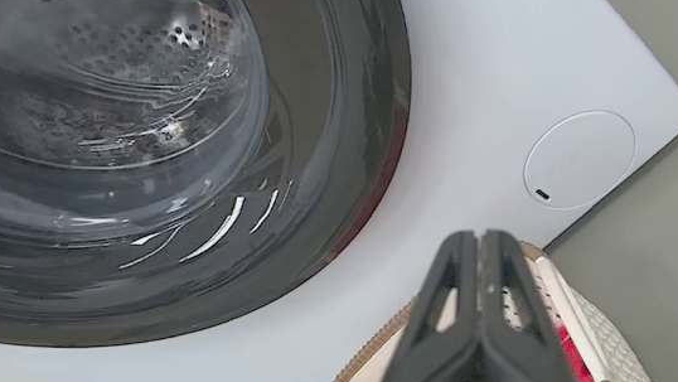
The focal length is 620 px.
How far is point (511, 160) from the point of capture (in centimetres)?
52.7

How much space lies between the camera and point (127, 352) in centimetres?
61.7

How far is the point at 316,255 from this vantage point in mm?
527

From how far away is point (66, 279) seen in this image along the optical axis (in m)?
0.571

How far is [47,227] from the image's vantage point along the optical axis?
0.563m

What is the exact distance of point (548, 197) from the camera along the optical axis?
55.2 cm

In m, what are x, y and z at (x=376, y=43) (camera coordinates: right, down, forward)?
(0.026, -0.097, 0.421)

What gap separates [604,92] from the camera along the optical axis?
0.493 metres

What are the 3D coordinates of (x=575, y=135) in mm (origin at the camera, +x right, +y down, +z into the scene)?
(202, -48, 515)

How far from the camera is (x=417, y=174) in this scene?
0.527 meters

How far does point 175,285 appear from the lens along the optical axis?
56.3cm
